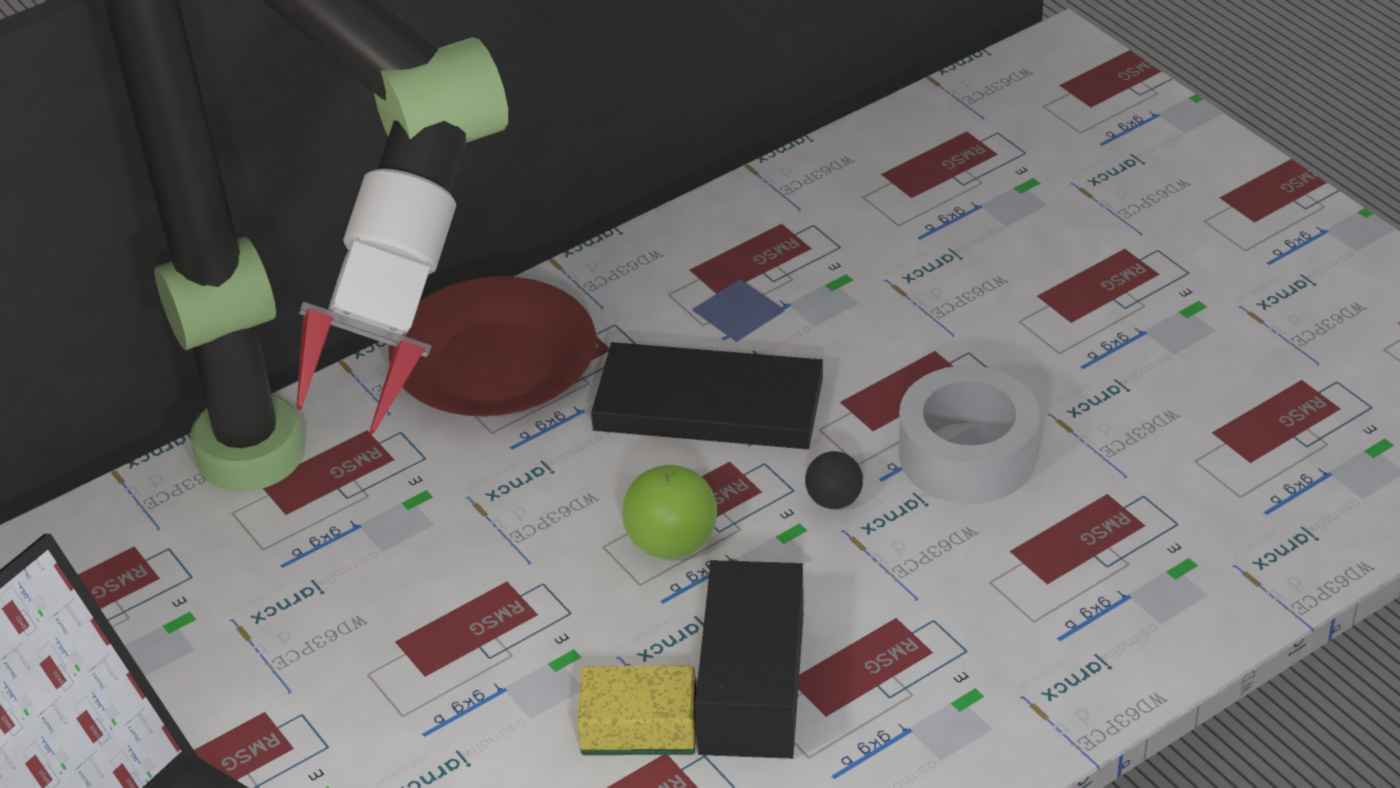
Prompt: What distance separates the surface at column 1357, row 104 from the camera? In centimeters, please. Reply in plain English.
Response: Relative to the camera, the surface at column 1357, row 104 sits at a depth of 382 centimeters.

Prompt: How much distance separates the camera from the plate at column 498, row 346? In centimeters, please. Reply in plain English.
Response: The depth of the plate at column 498, row 346 is 230 centimeters.

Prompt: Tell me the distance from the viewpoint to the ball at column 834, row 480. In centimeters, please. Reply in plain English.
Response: From the lens, the ball at column 834, row 480 is about 211 centimeters away.

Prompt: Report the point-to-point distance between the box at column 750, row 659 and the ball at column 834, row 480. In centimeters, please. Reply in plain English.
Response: The ball at column 834, row 480 lies at a distance from the box at column 750, row 659 of about 22 centimeters.

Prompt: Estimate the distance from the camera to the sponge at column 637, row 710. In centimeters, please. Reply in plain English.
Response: The sponge at column 637, row 710 appears at a camera distance of 195 centimeters.

